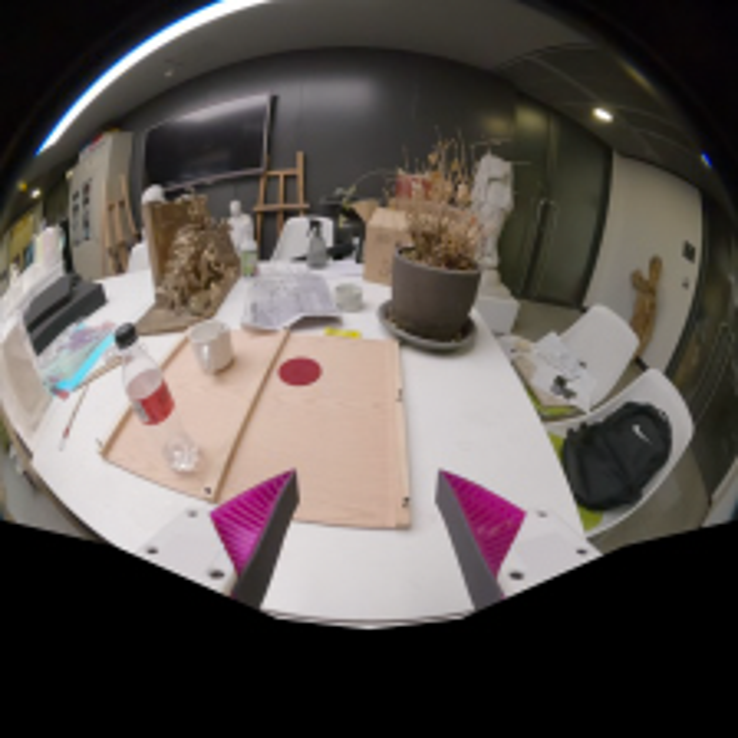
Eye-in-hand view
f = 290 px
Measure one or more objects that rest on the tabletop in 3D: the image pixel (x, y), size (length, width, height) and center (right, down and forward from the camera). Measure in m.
wooden board: [344, 436]; [0.439, 0.273, 0.020]; [-0.075, 0.064, 0.512] m

